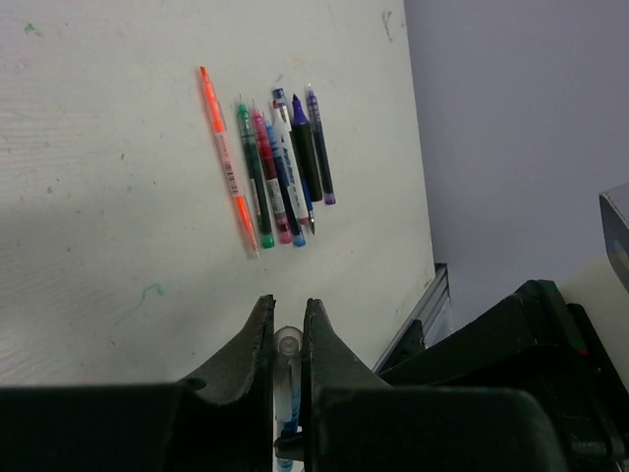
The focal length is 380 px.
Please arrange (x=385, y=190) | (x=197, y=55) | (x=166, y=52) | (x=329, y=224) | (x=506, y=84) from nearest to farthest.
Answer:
1. (x=166, y=52)
2. (x=197, y=55)
3. (x=329, y=224)
4. (x=385, y=190)
5. (x=506, y=84)

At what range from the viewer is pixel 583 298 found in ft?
0.468

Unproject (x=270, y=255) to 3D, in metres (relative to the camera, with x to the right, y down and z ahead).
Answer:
(-0.043, 0.014, 0.330)

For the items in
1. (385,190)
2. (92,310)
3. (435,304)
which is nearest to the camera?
(92,310)

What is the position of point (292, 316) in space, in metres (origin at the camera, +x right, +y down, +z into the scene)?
(-0.009, 0.024, 0.119)

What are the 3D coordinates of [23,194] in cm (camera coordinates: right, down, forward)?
(-14.0, -2.1, 17.8)

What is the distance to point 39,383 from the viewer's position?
18.3 cm

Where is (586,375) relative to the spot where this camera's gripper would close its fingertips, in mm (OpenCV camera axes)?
(94, 20, -25)

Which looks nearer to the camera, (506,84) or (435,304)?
(506,84)

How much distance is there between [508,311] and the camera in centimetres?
14.1

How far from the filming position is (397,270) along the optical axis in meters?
0.577

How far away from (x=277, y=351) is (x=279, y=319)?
0.025 metres

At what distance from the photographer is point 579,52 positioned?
0.566 meters

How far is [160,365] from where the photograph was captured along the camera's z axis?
23.8 centimetres

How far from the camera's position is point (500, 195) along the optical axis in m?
0.682

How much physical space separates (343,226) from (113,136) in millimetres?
268

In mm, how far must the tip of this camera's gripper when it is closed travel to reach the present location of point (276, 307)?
192

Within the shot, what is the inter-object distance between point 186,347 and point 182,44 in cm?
20.3

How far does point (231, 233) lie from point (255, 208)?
0.108ft

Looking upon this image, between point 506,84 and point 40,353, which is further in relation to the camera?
point 506,84

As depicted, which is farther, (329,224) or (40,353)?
(329,224)

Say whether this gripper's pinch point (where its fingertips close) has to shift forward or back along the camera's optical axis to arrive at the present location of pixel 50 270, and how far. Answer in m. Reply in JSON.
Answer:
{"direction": "forward", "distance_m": 0.039}

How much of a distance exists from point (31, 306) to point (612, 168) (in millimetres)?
734

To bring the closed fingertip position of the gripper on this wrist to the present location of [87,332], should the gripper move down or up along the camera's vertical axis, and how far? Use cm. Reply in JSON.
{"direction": "down", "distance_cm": 2.6}

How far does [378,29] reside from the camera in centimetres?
53.2

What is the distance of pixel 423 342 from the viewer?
2.060 feet

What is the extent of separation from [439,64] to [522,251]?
1.199 ft
